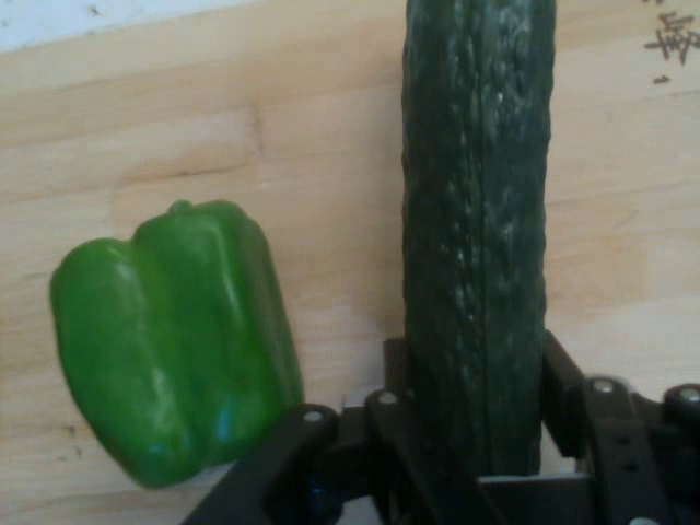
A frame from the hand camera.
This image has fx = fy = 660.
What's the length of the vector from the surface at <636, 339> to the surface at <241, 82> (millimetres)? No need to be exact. 175 millimetres
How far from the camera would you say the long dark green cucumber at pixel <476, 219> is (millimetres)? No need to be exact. 145 millimetres
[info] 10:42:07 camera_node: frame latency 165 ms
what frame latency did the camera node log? 165 ms
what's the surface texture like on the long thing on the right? it's bumpy, with ridges running along its length.
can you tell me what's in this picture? a green bell pepper sits on a light wooden surface next to a long dark green cucumber, which is between the black jaws of a gripper.
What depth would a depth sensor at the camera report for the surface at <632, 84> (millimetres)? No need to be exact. 238 millimetres
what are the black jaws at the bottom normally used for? they're used for gripping and picking things up.
